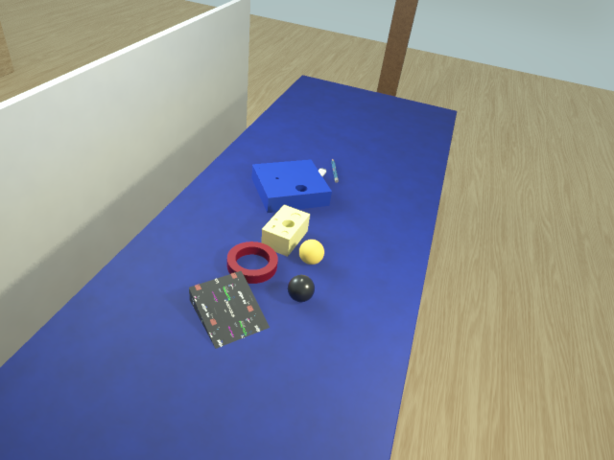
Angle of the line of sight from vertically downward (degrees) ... 52
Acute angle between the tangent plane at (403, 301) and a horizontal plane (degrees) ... 0
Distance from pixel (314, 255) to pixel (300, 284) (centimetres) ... 11.0
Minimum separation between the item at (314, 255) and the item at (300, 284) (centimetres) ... 6.2
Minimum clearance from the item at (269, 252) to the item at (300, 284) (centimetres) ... 5.4
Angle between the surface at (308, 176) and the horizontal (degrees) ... 0
